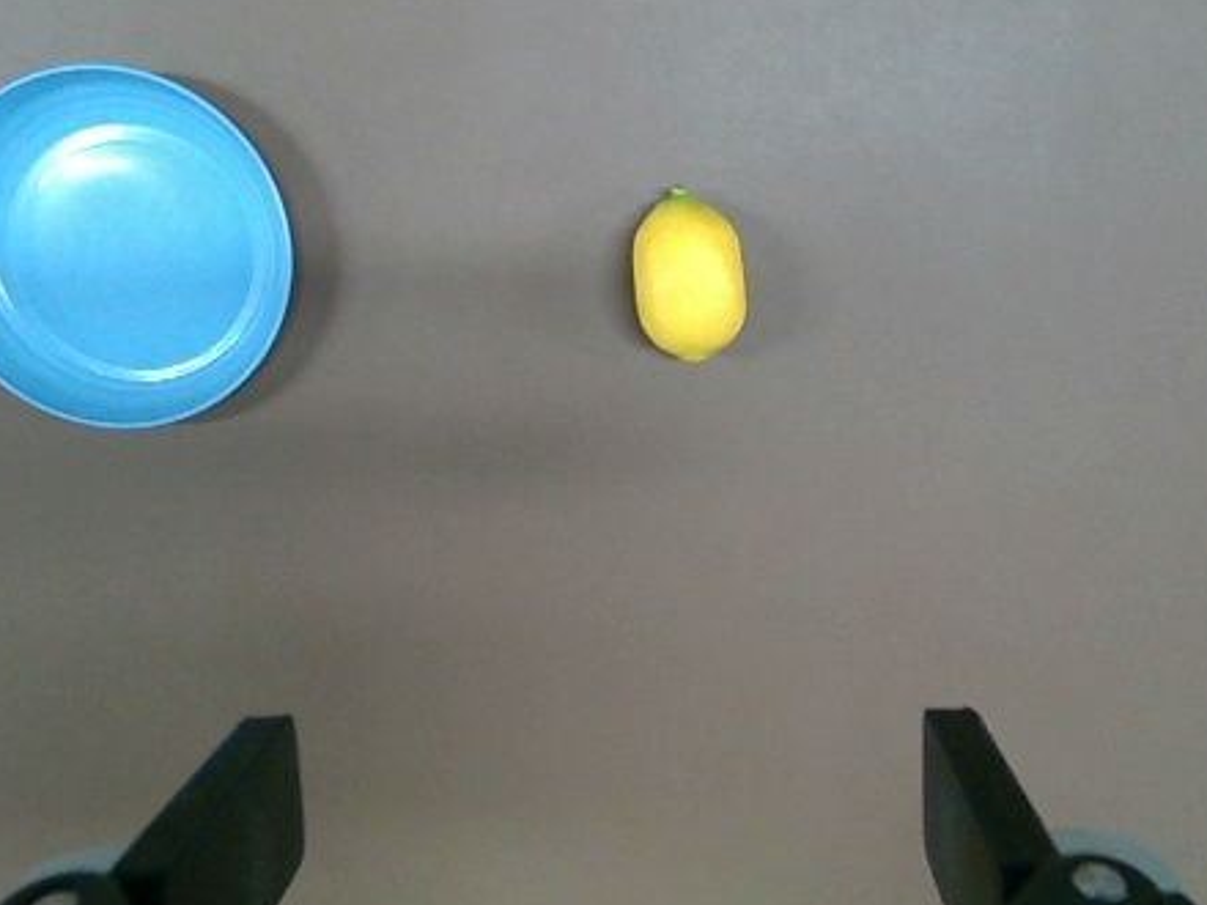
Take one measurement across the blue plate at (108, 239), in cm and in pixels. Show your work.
Physical size ≈ 19.6 cm
Edges: (108, 67), (108, 426)
Size in pixels = 426 - 67 = 359 px
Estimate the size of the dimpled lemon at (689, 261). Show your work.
Physical size ≈ 8.6 cm
Edges: (689, 196), (689, 360)
Size in pixels = 360 - 196 = 164 px
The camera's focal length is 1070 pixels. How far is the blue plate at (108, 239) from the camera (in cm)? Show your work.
Depth = focal length * physical size / size in pixels = 1070 * 19.6 / 359 = 58.4 cm
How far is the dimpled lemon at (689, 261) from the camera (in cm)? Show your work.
Depth = focal length * physical size / size in pixels = 1070 * 8.6 / 164 = 56.1 cm
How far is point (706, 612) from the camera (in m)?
0.64
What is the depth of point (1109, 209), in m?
0.59
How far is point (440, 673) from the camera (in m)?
0.64
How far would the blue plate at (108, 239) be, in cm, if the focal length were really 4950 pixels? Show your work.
Depth = focal length * physical size / size in pixels = 4950 * 19.6 / 359 = 270.3 cm
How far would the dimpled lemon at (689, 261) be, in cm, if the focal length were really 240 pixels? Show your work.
Depth = focal length * physical size / size in pixels = 240 * 8.6 / 164 = 12.6 cm
